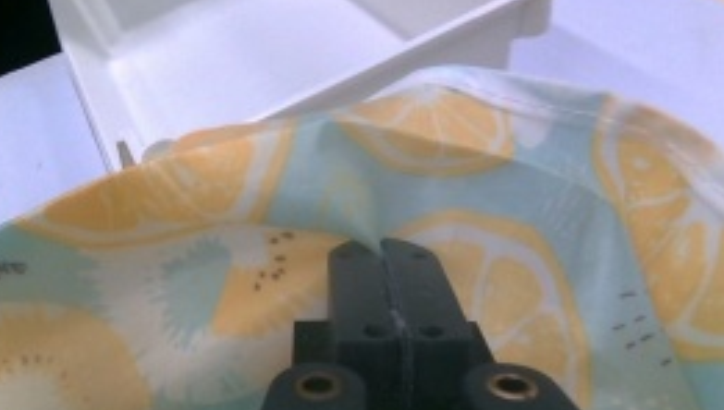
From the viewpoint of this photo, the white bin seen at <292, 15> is 0.444m away.
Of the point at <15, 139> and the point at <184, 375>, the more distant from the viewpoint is the point at <15, 139>.
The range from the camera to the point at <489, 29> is 0.262m.
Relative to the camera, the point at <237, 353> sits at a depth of 0.109m.
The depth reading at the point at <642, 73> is 0.333m.
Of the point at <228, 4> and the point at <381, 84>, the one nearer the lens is the point at <381, 84>.
